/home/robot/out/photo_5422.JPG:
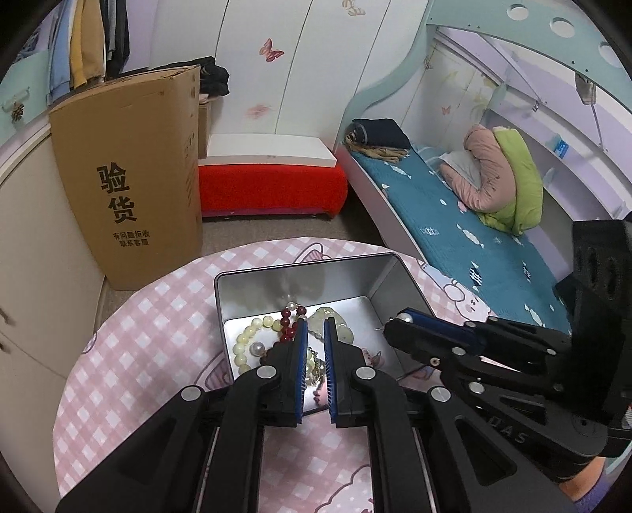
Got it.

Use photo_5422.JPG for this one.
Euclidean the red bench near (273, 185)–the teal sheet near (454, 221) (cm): 89.6
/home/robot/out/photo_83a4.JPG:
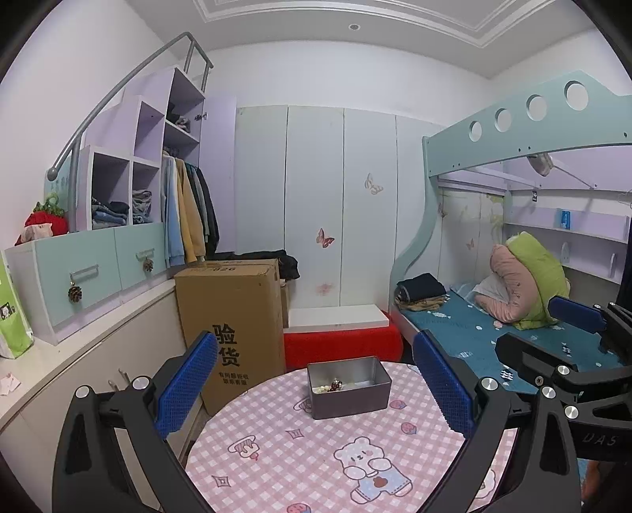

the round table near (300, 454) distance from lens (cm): 29.9
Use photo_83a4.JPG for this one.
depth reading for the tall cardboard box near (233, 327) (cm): 100.4
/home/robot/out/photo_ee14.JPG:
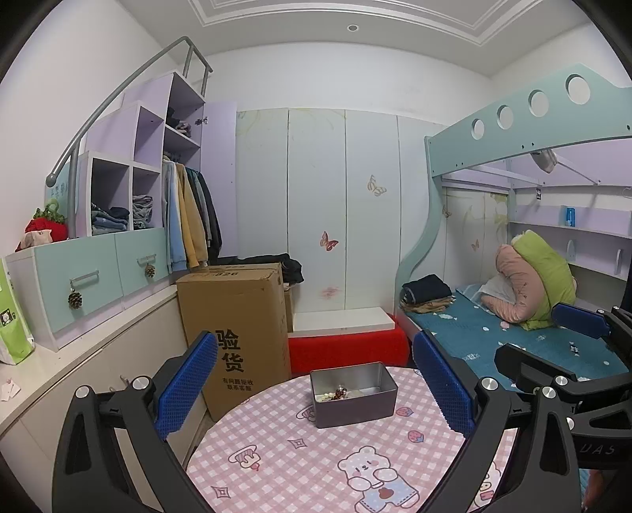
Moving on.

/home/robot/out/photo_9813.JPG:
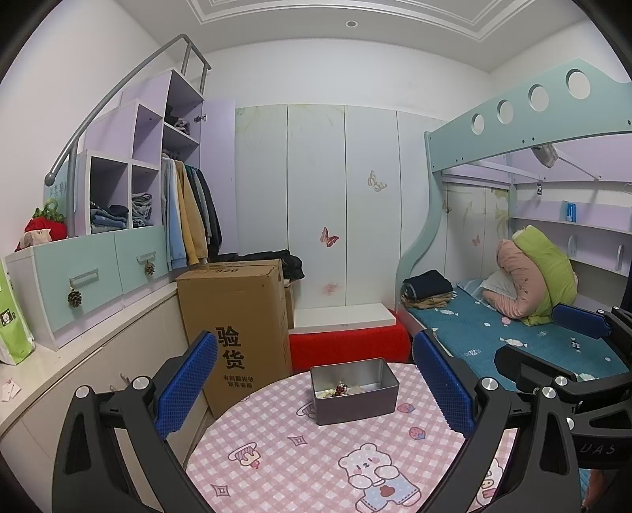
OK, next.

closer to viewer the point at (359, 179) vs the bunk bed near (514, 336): bunk bed near (514, 336)
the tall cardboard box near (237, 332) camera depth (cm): 99.3
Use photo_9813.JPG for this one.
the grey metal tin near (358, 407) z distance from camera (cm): 35.4
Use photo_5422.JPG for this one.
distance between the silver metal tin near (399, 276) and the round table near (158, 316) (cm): 21.3
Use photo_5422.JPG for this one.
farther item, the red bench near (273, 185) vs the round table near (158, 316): red bench
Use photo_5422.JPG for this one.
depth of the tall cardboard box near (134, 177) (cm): 53.0
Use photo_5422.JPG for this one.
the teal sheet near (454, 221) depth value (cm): 102.7
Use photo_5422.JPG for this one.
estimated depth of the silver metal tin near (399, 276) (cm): 19.6
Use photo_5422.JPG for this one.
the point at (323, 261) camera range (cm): 17.4
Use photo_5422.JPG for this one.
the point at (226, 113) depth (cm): 107.5
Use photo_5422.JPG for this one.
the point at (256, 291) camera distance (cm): 17.3
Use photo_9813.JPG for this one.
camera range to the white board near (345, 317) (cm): 157.5
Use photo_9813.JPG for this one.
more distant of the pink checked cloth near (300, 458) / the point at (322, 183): point at (322, 183)
